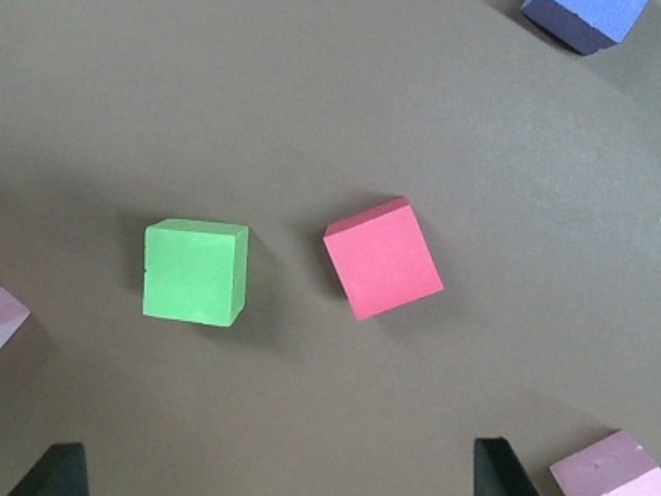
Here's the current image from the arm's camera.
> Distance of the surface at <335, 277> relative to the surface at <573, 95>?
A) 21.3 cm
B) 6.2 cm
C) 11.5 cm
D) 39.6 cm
A
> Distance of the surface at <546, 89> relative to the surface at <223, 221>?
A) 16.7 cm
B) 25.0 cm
B
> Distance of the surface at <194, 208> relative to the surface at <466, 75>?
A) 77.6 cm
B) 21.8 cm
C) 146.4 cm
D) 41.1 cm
B
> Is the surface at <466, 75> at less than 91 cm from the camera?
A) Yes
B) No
A
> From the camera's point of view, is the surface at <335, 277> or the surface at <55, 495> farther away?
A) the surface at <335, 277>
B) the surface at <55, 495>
A
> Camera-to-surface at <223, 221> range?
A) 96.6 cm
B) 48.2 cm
B
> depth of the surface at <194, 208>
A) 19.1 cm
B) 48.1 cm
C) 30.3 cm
B
